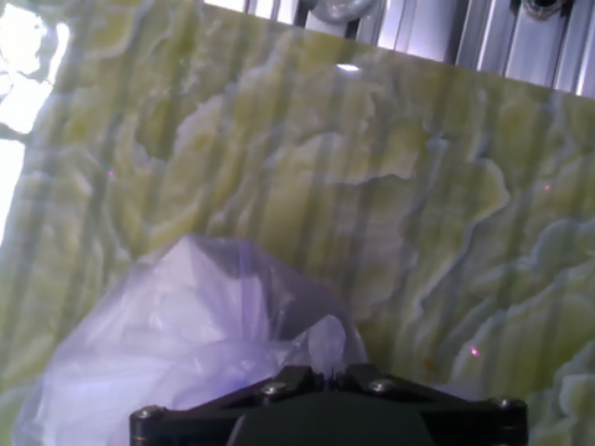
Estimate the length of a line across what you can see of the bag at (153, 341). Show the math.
Physical span ≈ 18.8 cm
Opposite edges: (38, 381), (316, 285)
Span in pixels = √((316 - 38)² + (381 - 285)²) = 294 px
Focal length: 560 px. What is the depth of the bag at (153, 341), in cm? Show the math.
Distance = focal length · physical span / span in pixels = 560 · 18.8 / 294 = 35.8 cm
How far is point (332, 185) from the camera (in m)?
0.432
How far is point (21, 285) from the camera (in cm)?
42.3
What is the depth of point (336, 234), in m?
0.432
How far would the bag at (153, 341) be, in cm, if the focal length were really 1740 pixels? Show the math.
Distance = focal length · physical span / span in pixels = 1740 · 18.8 / 294 = 111.3 cm
